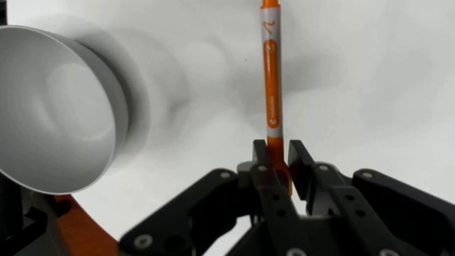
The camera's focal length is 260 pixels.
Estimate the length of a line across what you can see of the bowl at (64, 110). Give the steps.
Real span ≈ 15.8 cm
Edges: (63, 37), (63, 193)
Span in the image = 193 - 37 = 156 px
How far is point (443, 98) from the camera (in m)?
0.246
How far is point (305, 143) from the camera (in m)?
0.284
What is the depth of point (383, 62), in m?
0.245
